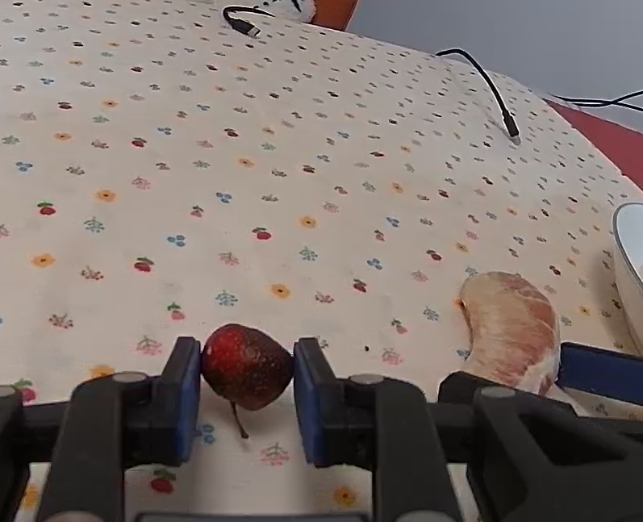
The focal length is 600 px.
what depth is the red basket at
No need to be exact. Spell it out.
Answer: no red basket in this image
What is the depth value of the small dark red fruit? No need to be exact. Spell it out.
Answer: one hundred forty-eight millimetres
